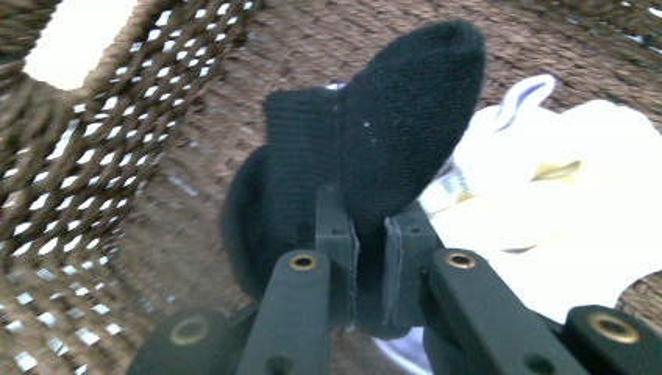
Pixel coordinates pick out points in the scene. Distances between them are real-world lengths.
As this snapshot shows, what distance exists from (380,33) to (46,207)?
181 mm

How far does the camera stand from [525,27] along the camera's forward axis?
173 millimetres

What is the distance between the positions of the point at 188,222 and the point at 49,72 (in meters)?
0.09

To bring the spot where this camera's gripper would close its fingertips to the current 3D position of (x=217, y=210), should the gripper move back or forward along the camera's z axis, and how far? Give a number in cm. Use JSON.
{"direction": "forward", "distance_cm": 7.5}

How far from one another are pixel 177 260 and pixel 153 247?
0.65 inches

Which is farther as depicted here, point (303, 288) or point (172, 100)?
point (172, 100)

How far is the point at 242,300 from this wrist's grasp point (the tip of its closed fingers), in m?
0.10

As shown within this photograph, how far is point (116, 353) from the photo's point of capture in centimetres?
13.7

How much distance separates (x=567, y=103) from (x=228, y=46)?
17.9 centimetres

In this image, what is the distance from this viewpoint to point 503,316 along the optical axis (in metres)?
0.06

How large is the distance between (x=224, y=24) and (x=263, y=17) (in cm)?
2.8

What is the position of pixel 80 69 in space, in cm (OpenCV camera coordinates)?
(-9.4, -4.4, 12.7)

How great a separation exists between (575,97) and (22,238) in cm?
26.2

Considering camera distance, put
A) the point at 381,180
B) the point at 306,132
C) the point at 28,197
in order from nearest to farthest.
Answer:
the point at 381,180, the point at 306,132, the point at 28,197

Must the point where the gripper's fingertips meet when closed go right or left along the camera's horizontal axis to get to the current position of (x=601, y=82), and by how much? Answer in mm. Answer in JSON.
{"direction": "right", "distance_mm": 123}

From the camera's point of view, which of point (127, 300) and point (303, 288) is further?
point (127, 300)

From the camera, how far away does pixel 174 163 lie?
0.640ft

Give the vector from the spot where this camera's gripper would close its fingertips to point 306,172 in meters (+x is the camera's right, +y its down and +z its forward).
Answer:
(-0.017, -0.011, 0.001)

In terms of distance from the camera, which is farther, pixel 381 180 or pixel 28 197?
pixel 28 197

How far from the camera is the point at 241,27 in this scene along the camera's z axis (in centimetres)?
19.0

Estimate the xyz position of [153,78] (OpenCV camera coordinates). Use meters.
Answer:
(-0.082, -0.050, 0.157)

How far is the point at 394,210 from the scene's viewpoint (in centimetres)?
8.7

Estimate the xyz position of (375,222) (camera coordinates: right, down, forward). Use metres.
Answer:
(0.012, 0.009, 0.088)

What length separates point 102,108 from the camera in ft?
0.47

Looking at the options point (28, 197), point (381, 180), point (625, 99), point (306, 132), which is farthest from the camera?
point (625, 99)

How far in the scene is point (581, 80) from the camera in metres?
0.17

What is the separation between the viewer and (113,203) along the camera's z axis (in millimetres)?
180
